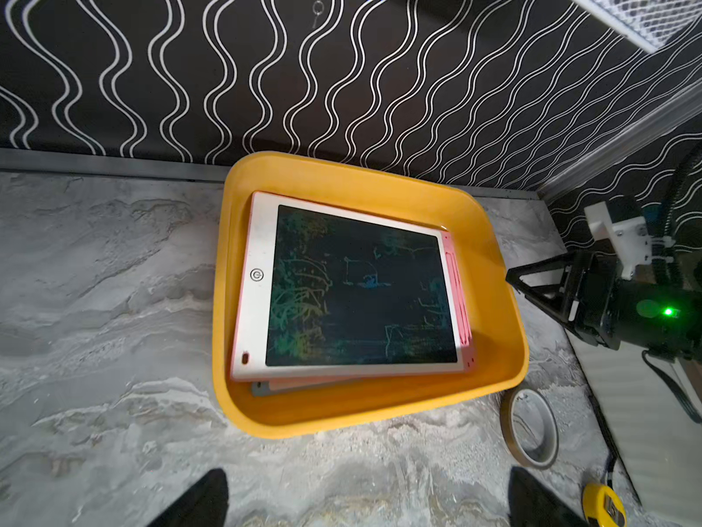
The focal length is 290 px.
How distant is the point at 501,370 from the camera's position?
1.235 feet

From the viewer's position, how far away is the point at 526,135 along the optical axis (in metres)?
0.470

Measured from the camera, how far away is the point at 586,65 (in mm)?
363

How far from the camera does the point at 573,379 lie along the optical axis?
462mm

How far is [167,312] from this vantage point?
10.95 inches

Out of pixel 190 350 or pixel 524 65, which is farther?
pixel 524 65

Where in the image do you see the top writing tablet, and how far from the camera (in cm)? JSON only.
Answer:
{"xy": [357, 288], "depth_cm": 35.3}

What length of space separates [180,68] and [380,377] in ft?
1.200

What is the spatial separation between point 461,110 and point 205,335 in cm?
40.4

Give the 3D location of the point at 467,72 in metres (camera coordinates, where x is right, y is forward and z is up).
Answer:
(0.143, 0.339, 0.218)

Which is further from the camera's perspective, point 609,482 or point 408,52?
point 609,482

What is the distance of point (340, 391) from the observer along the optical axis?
0.316 meters

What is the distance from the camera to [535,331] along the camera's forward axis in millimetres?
449

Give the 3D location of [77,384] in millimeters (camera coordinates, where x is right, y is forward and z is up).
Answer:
(-211, 248, -87)

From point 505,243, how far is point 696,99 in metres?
0.358

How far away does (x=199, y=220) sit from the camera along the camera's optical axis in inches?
11.73

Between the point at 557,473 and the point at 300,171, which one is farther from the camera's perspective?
the point at 557,473

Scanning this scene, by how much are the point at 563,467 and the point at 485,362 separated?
0.625 ft
